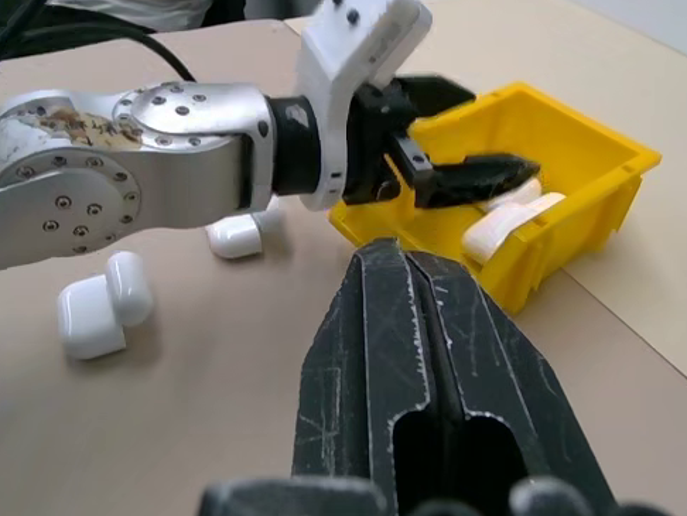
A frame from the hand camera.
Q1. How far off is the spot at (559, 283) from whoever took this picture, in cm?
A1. 34.2cm

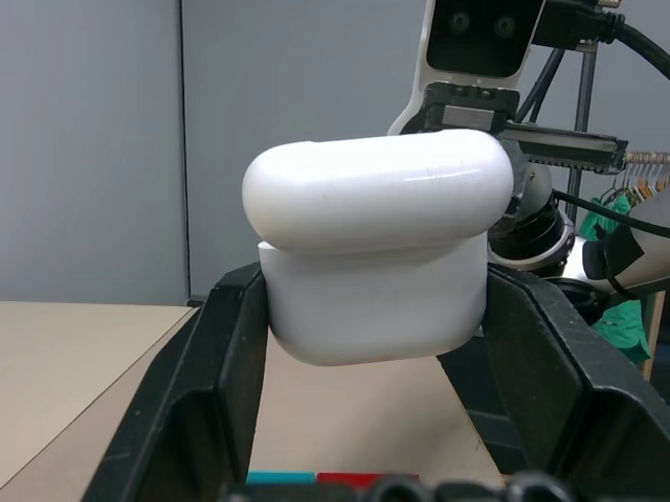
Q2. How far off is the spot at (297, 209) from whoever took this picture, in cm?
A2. 7.3cm

